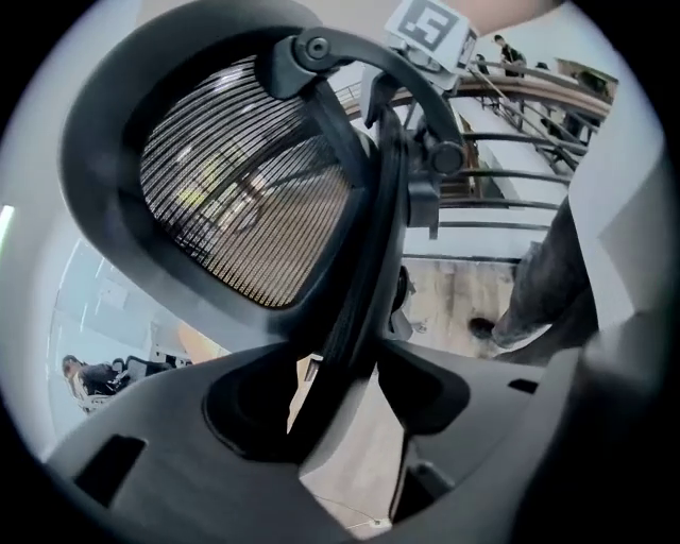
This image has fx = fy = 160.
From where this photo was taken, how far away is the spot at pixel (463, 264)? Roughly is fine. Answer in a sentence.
The range from the camera to the spot at pixel (463, 264) is 93cm.
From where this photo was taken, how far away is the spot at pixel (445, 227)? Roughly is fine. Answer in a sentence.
The range from the camera to the spot at pixel (445, 227) is 93cm.
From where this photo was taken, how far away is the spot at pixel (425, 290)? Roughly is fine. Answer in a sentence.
The range from the camera to the spot at pixel (425, 290) is 100cm.
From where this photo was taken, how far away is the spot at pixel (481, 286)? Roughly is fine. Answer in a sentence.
The range from the camera to the spot at pixel (481, 286) is 81cm.
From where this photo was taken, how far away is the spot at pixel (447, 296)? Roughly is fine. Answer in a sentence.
The range from the camera to the spot at pixel (447, 296) is 90cm.
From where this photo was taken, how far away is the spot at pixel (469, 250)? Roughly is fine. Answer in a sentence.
The range from the camera to the spot at pixel (469, 250) is 90cm.
